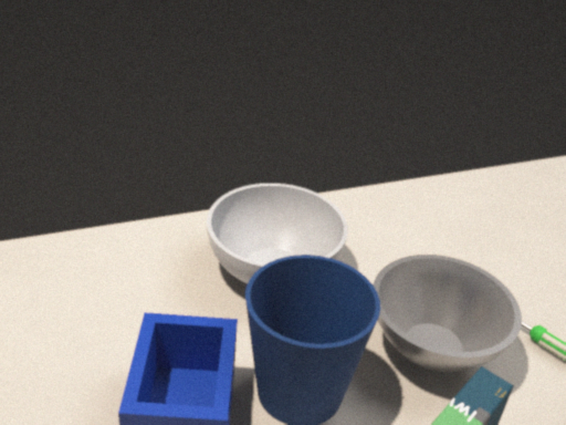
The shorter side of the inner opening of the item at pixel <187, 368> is 4.4 cm.
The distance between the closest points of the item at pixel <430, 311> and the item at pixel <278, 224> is 3.7 cm.
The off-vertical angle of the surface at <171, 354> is 0°.
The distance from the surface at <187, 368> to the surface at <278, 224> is 17.3 cm.
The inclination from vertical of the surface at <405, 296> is 35°.
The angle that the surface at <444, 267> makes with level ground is 75°.
